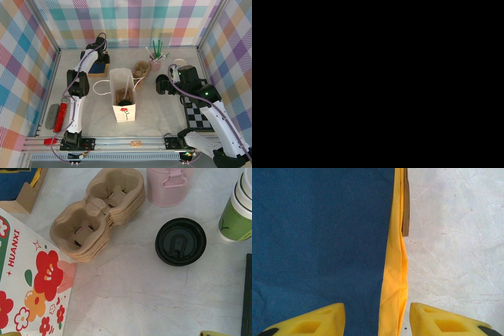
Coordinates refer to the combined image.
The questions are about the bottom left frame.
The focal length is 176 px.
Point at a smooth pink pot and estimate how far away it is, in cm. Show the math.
Location: (167, 184)
Endpoints: (147, 186), (188, 186)
Size in pixels = 188 - 147 = 41 px
Physical size ≈ 8.2 cm
Distance = focal length × physical size / size in pixels = 176 × 8.2 / 41 = 35.2 cm
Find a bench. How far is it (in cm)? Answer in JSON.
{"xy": [144, 314], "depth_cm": 34.9}
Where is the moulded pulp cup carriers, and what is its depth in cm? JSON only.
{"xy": [98, 211], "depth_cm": 33.9}
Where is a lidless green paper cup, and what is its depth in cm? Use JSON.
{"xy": [238, 216], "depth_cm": 27.2}
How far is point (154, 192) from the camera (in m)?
0.375
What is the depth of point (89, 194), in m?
0.360
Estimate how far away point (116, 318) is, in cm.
36.0
